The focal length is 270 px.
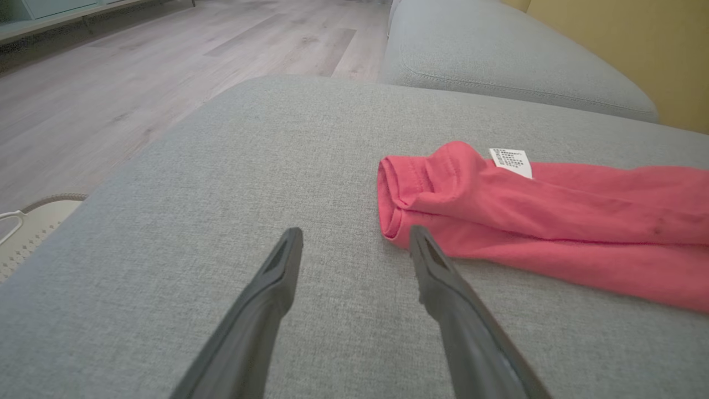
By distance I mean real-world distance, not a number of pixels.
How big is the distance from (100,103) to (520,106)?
1.41 metres

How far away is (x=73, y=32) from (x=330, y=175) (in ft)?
8.42

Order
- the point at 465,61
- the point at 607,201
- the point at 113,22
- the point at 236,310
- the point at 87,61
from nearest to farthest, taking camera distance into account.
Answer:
1. the point at 236,310
2. the point at 607,201
3. the point at 465,61
4. the point at 87,61
5. the point at 113,22

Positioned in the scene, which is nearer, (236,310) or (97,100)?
(236,310)

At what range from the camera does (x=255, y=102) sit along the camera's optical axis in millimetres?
302

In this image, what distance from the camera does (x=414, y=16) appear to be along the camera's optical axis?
31.72 inches

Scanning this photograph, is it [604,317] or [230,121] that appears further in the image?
[230,121]

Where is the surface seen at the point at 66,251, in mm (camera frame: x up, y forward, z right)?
(-25, 164, -184)

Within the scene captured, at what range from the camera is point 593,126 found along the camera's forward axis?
0.964 feet

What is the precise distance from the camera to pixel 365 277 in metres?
0.15

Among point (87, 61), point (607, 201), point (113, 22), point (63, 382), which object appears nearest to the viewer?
point (63, 382)

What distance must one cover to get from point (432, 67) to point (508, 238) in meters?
0.46

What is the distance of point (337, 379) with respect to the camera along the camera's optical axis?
120 mm

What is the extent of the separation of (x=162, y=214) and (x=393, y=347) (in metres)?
0.17

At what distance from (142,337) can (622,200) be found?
28.7 centimetres

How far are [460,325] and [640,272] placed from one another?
0.498 ft

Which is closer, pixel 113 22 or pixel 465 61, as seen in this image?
pixel 465 61

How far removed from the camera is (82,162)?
769mm

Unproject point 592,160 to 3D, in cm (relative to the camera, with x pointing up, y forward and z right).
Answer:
(4.6, 23.6, 21.4)

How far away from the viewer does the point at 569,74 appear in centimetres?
51.1

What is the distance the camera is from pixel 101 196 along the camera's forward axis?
0.667 feet

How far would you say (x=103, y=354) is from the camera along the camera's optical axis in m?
0.12

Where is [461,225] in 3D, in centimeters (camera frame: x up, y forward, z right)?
(-0.8, 15.8, 6.2)
